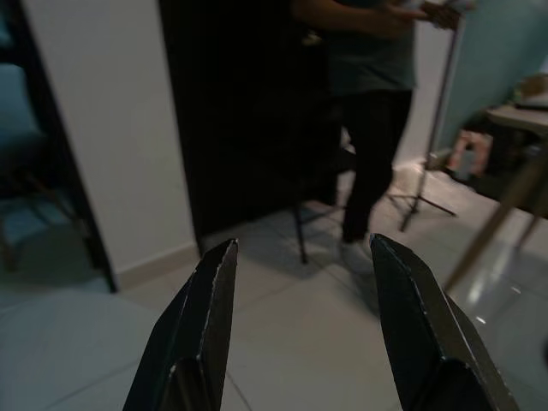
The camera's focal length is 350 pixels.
Question: Which one's nearer, the spot at (x=178, y=325) or the spot at (x=157, y=55)?
Answer: The spot at (x=178, y=325)

Question: Is the spot at (x=38, y=17) nearer to the camera than the spot at (x=430, y=300), or the other way round?
Answer: The spot at (x=430, y=300)

Question: What's the distance to the spot at (x=155, y=28) from the camera position?
Answer: About 950 millimetres

